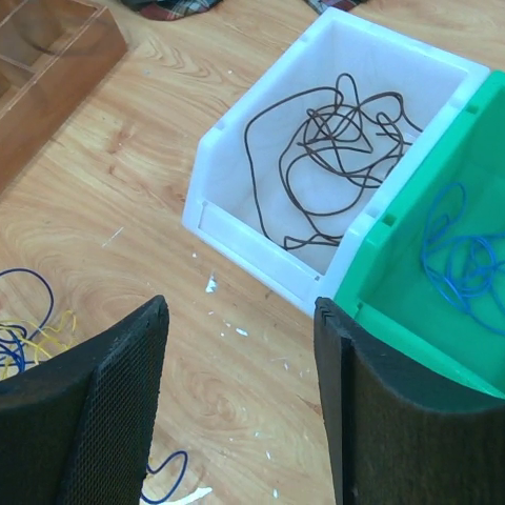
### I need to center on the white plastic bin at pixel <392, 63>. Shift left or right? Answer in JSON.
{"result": "right"}

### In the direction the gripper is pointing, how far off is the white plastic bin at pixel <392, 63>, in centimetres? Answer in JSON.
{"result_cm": 21.4}

